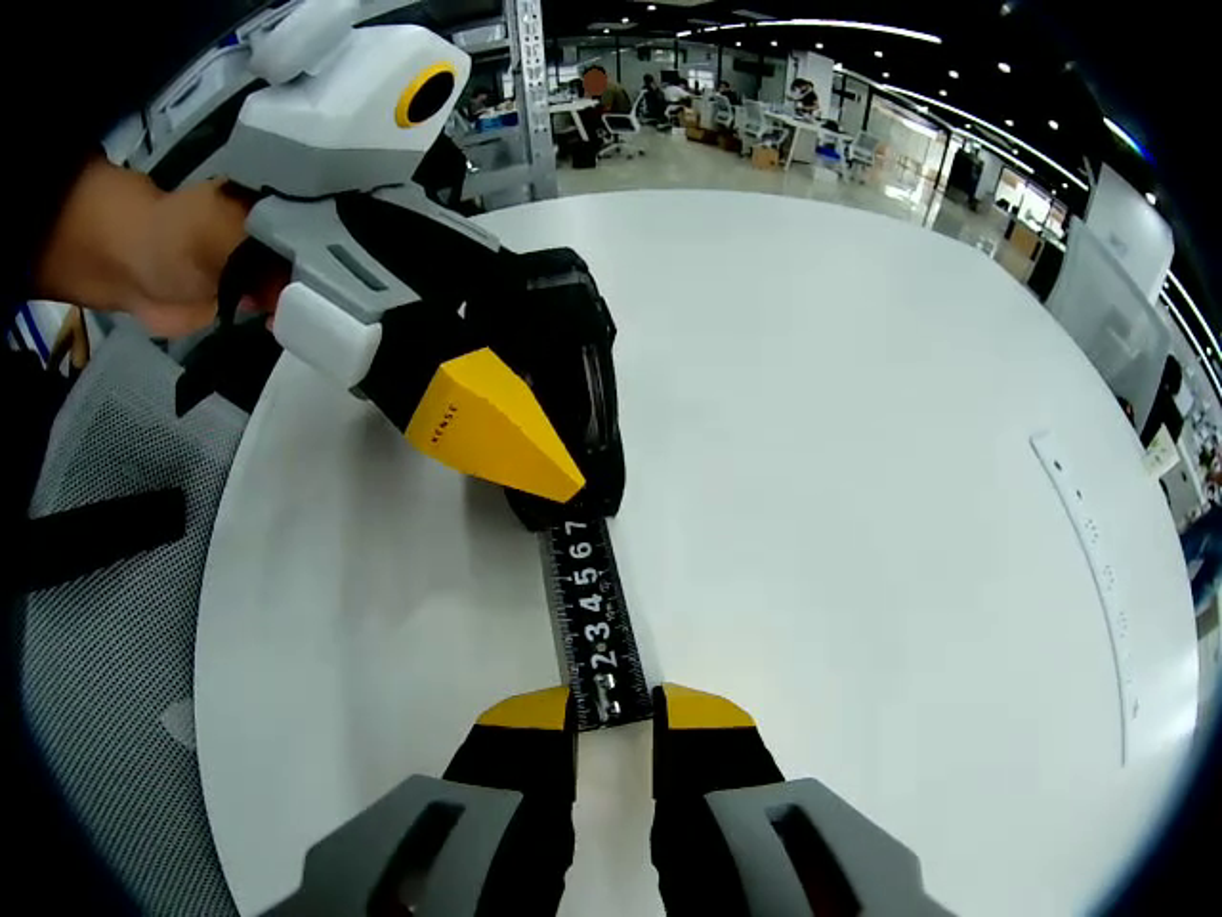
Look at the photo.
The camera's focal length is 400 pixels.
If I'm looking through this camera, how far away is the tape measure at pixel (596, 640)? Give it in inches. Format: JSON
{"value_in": 4}

